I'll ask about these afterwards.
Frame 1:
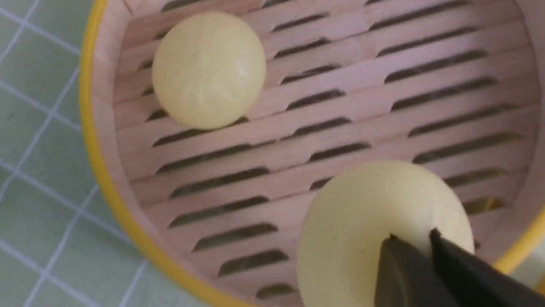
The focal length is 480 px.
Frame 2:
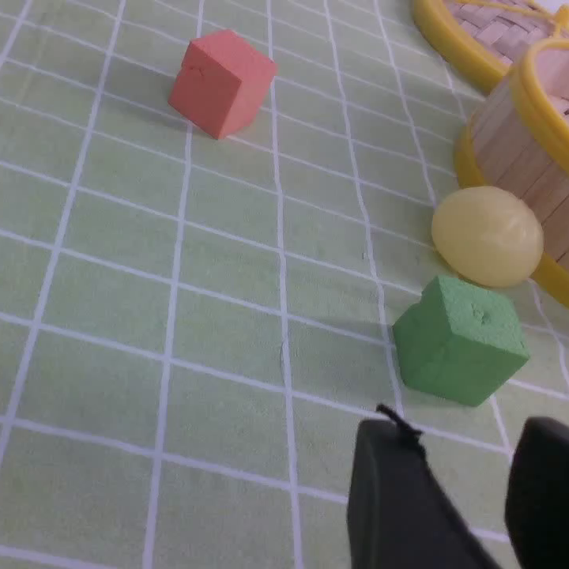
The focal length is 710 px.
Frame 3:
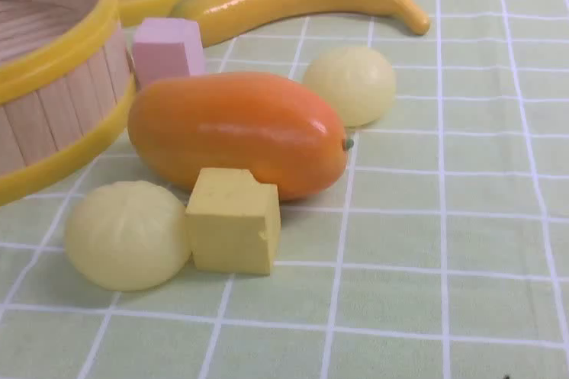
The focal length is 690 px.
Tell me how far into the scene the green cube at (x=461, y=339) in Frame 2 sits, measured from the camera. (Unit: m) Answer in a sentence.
The camera is 0.263 meters from the green cube at (x=461, y=339) in Frame 2.
